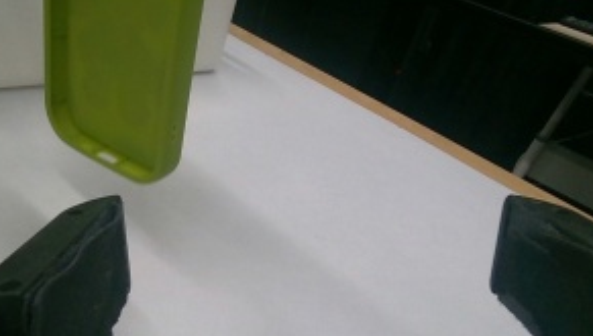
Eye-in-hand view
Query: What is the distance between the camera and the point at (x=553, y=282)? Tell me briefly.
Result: The camera sees the point at (x=553, y=282) at a depth of 0.08 m.
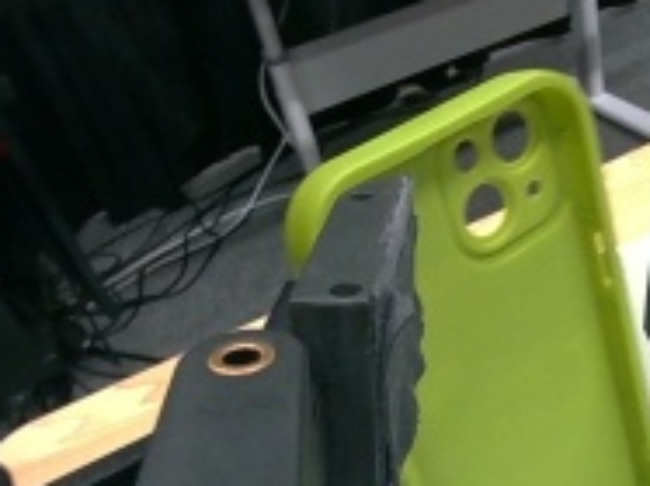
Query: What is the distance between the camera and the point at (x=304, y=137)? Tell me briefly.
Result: The camera sees the point at (x=304, y=137) at a depth of 1.67 m.
